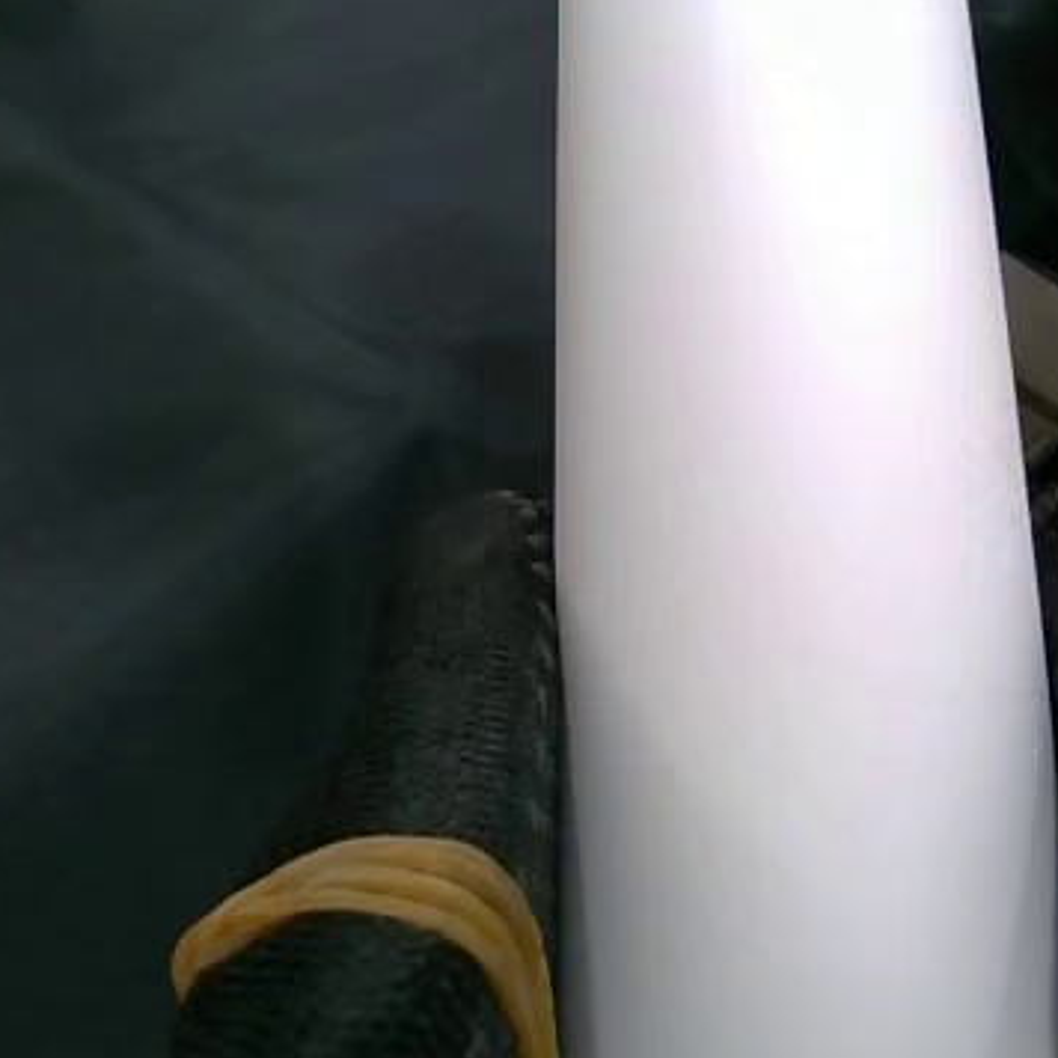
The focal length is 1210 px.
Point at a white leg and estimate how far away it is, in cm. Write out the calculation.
Position in the image: (780, 509)
Opposite edges: (554, 539), (1029, 531)
Apparent size = sqrt((1029 - 554)^2 + (539 - 531)^2) = 475 px
True size: about 3.2 cm
Distance from the camera = focal length * true size / apparent size = 1210 * 3.2 / 475 = 8.2 cm
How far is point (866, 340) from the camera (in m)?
0.08
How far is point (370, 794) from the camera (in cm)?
6.1
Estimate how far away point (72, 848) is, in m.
0.12
